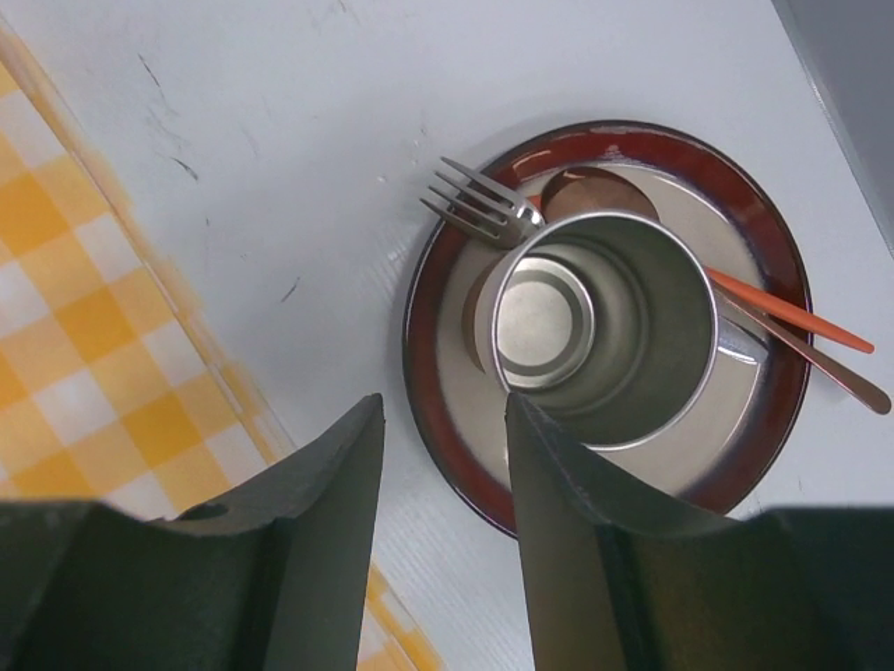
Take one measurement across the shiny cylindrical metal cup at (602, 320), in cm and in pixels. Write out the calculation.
Real size ≈ 7.9 cm
Opposite edges: (506, 254), (702, 388)
Size in pixels = sqrt((702 - 506)^2 + (388 - 254)^2) = 237 px
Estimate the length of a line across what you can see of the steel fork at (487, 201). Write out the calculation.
Real size ≈ 2.5 cm
Opposite edges: (470, 235), (497, 183)
Size in pixels = sqrt((497 - 470)^2 + (235 - 183)^2) = 59 px
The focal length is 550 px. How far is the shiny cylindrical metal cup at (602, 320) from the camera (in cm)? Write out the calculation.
Distance from the camera = focal length * real size / size in pixels = 550 * 7.9 / 237 = 18.3 cm
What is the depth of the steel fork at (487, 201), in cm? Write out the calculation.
Distance from the camera = focal length * real size / size in pixels = 550 * 2.5 / 59 = 23.3 cm
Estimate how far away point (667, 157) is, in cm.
25.7
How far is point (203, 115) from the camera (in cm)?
23.9
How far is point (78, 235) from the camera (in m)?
0.231
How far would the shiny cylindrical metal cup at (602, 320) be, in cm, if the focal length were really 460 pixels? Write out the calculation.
Distance from the camera = focal length * real size / size in pixels = 460 * 7.9 / 237 = 15.3 cm
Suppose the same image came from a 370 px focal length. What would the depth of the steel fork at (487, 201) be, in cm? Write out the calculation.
Distance from the camera = focal length * real size / size in pixels = 370 * 2.5 / 59 = 15.7 cm
